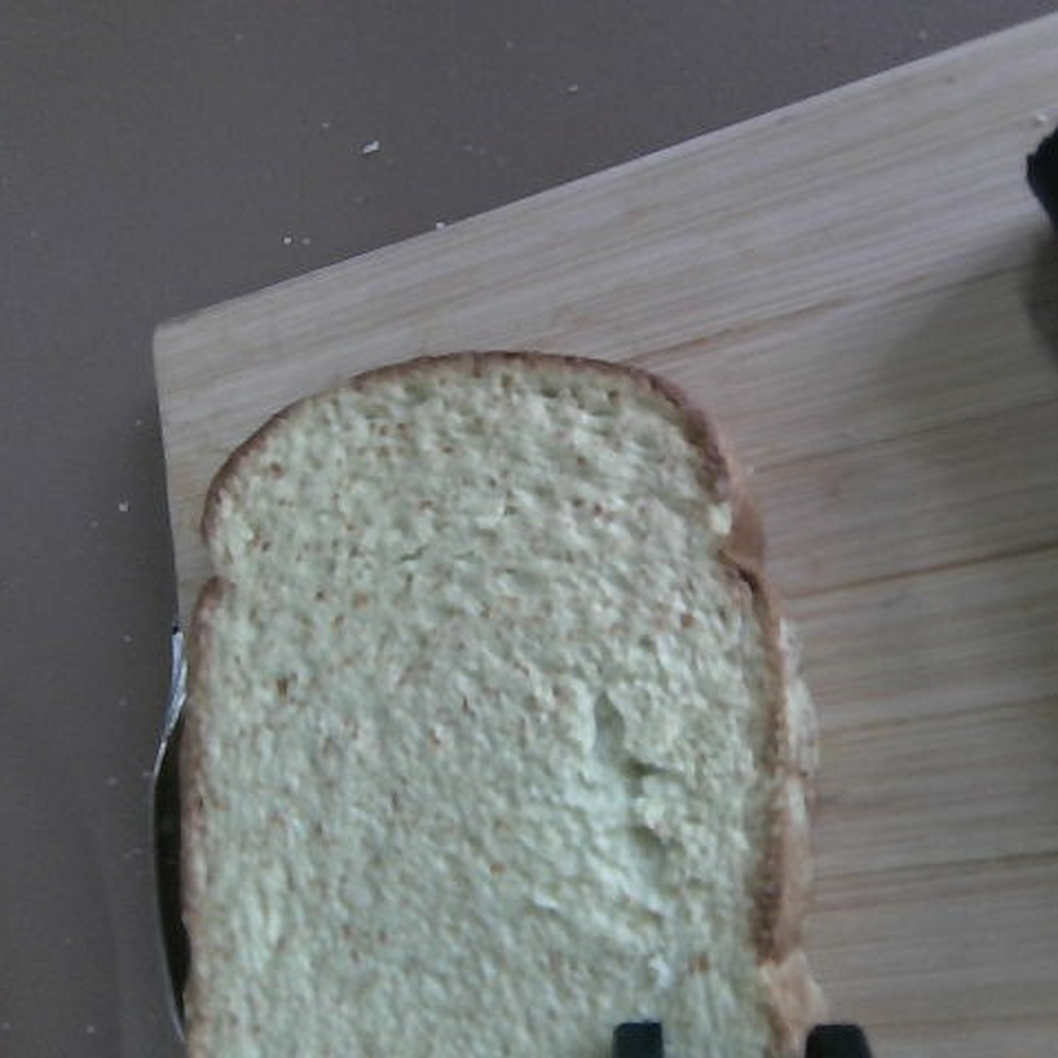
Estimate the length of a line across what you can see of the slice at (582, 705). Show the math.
Actual span ~ 11.3 cm
Edges: (186, 705), (812, 705)
Span in pixels = 812 - 186 = 626 px
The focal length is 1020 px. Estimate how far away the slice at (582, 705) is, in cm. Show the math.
Depth = focal length * actual span / span in pixels = 1020 * 11.3 / 626 = 18.4 cm
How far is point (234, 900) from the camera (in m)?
0.177
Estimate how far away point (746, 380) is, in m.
0.181
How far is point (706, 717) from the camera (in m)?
0.157
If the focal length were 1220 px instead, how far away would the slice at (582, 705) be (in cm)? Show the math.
Depth = focal length * actual span / span in pixels = 1220 * 11.3 / 626 = 22.0 cm
